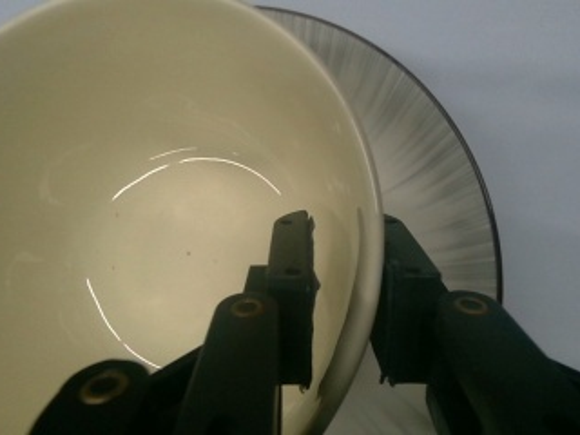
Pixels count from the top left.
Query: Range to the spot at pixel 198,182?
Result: The depth is 160 millimetres.
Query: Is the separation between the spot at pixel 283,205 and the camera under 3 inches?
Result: nope
